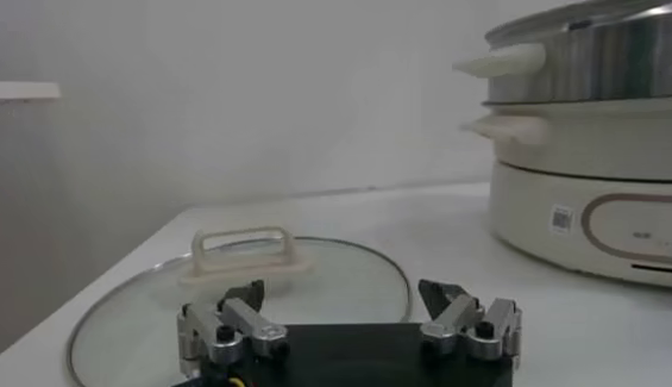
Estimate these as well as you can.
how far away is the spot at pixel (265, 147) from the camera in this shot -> 67.9 cm
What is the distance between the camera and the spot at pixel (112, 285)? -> 39.9 cm
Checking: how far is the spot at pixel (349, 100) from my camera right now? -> 66.9 cm
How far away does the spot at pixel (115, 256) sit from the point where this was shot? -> 71.1 cm
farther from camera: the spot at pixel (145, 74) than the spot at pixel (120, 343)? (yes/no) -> Yes
